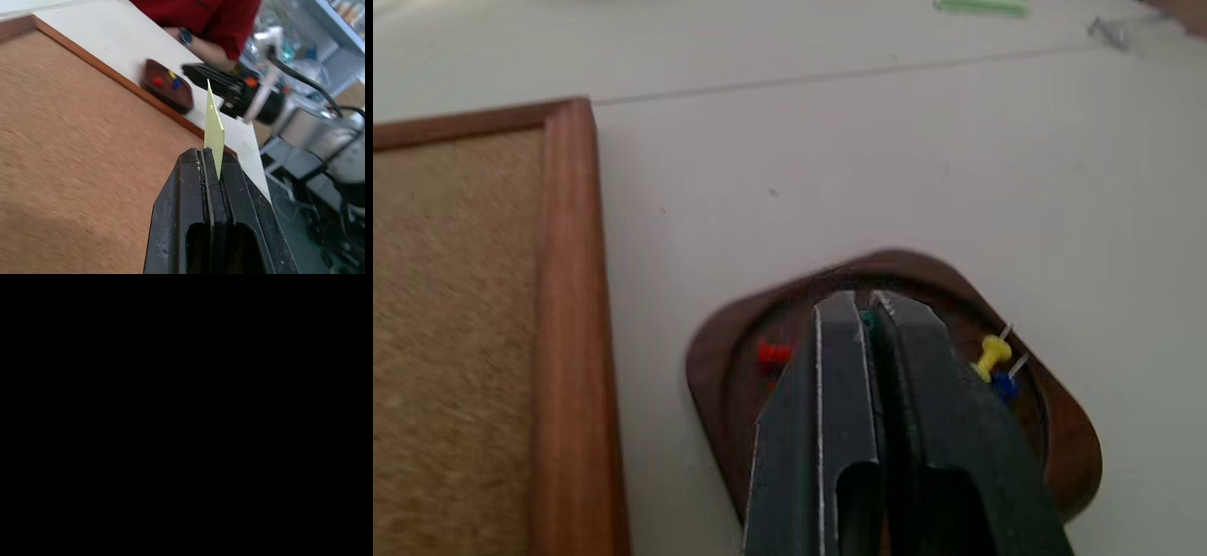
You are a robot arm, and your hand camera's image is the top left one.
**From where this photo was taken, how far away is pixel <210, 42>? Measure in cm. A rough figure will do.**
79 centimeters

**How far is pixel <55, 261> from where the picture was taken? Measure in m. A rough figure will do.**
0.12 meters

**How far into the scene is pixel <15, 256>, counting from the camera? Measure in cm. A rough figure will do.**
11 centimeters

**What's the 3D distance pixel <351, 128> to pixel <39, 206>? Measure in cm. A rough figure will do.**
31 centimeters

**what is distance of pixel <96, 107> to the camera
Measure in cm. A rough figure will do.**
22 centimeters

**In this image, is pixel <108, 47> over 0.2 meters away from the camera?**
yes

